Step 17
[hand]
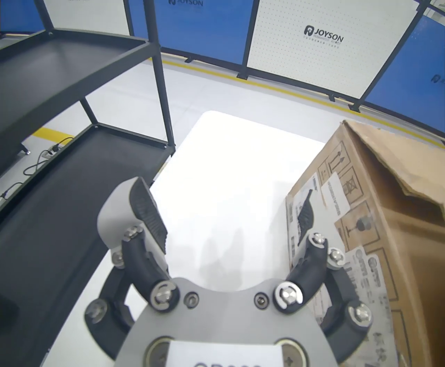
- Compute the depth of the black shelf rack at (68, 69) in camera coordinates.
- 0.29 m
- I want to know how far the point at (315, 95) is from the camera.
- 2.00 m
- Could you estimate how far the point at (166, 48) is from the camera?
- 2.09 m
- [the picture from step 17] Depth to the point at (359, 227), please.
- 0.13 m
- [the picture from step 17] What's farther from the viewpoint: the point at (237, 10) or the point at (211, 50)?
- the point at (211, 50)
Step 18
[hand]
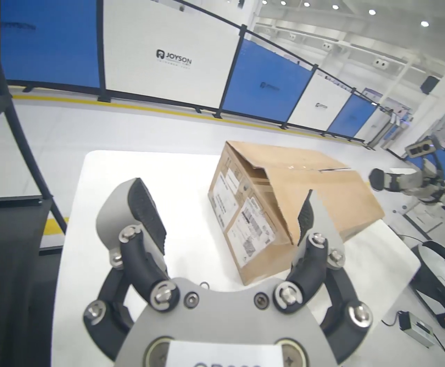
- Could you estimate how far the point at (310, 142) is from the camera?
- 3.22 m
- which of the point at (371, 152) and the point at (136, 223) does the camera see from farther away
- the point at (371, 152)
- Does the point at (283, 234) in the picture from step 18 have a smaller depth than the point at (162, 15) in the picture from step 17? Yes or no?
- yes
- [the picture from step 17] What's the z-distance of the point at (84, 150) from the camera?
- 0.61 m
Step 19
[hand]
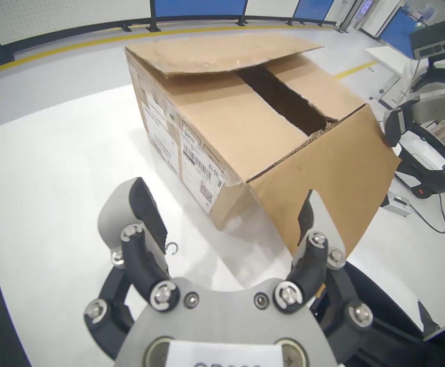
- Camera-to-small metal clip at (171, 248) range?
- 0.25 m
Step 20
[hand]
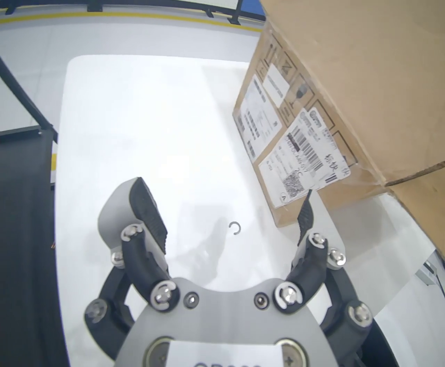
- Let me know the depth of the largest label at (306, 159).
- 0.18 m
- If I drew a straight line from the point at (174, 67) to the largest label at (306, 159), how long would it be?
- 0.34 m
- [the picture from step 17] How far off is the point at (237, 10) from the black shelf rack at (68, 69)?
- 2.10 m
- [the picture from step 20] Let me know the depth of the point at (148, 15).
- 1.50 m
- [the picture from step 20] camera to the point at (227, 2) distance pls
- 1.71 m
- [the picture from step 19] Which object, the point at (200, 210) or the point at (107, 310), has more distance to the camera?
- the point at (200, 210)
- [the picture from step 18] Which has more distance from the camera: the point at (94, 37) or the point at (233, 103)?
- the point at (233, 103)
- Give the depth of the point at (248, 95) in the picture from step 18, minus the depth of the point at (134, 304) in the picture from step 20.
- 2.35 m
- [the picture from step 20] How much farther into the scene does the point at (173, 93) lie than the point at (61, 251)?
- 0.14 m
